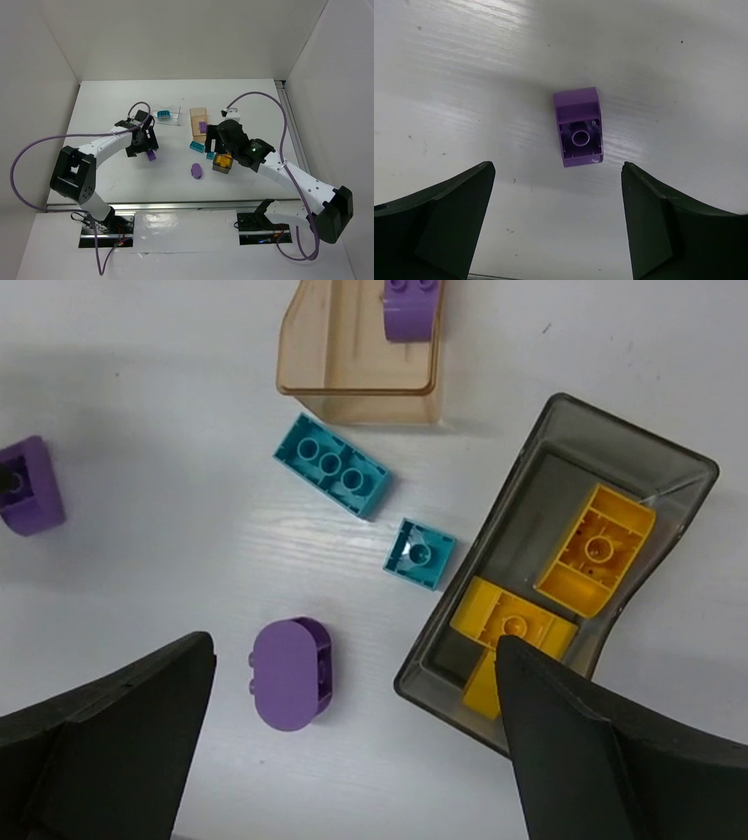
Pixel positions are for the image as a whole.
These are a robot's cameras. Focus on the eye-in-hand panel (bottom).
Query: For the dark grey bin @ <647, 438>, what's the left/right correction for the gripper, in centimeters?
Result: Estimate: 12.6 centimeters to the right.
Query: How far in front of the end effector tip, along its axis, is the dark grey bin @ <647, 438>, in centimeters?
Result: 11.6 centimeters in the pointing direction.
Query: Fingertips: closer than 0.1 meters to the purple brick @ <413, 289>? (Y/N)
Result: N
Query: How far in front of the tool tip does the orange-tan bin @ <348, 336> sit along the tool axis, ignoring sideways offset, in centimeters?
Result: 24.0 centimeters in the pointing direction.
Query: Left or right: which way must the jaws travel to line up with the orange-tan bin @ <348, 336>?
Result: From what I can see, left.
